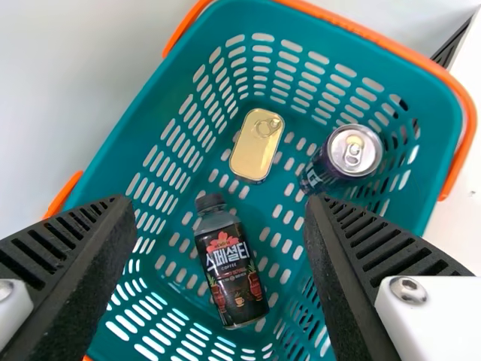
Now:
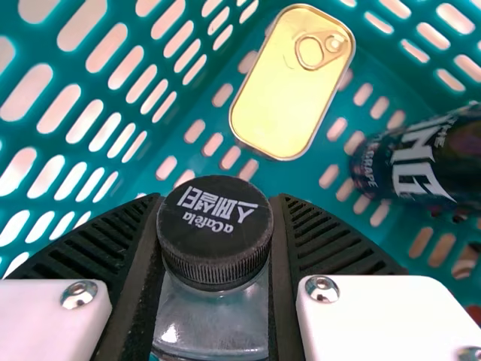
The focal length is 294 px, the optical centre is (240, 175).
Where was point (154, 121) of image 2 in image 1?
[193, 171]
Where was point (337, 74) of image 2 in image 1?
[278, 137]
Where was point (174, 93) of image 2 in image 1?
[202, 157]
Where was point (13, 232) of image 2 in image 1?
[141, 222]
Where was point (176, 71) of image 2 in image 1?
[202, 146]
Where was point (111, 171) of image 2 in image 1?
[175, 197]
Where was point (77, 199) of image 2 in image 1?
[162, 211]
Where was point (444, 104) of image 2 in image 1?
hidden
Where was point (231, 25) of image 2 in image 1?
[225, 121]
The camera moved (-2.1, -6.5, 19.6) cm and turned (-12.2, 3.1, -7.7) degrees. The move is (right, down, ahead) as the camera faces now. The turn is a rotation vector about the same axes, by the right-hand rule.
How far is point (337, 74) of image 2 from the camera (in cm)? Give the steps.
In image 1: (278, 137)
Lens distortion: small
With the camera's turn undone = (278, 137) rotated by (12.2, -3.1, 7.7) degrees = (273, 76)
Parallax in x = 273 - 337 = -64 px
Pixels from centre = 273 - 240 = 33 px
Depth = (focal length * move right - pixels from centre * move ahead) / parallax = (294 * (-2.1) - 33 * 19.6) / (-64) = (-617.4 - 646.8) / (-64) = -1264.2 / (-64) = 19.8 cm
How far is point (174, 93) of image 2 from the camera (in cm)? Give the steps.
In image 1: (202, 157)
Lens distortion: small
With the camera's turn undone = (202, 157) rotated by (12.2, -3.1, 7.7) degrees = (191, 86)
Parallax in x = 191 - 174 = 17 px
Pixels from centre = 191 - 240 = -49 px
Depth = (focal length * move right - pixels from centre * move ahead) / parallax = (294 * (-2.1) - (-49) * 19.6) / 17 = (-617.4 - (-960.4)) / 17 = 343 / 17 = 20.2 cm
